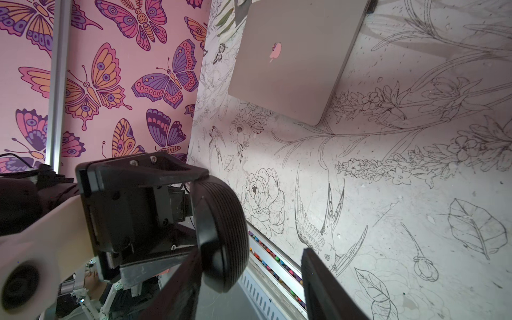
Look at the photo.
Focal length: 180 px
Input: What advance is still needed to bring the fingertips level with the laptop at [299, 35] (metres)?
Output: roughly 0.326 metres
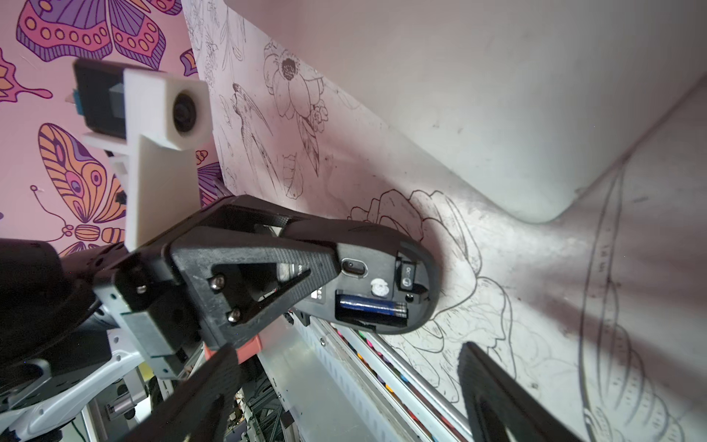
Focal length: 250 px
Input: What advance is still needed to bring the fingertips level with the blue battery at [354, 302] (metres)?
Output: roughly 0.044 metres
